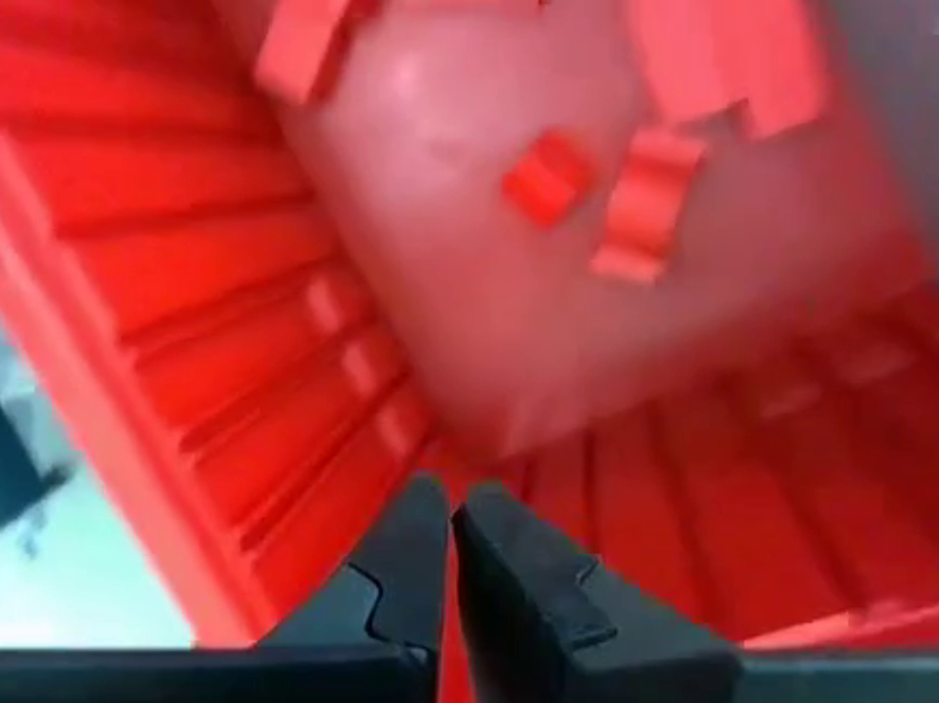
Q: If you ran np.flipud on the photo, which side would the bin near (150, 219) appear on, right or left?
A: left
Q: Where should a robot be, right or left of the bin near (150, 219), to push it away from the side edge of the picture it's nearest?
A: left
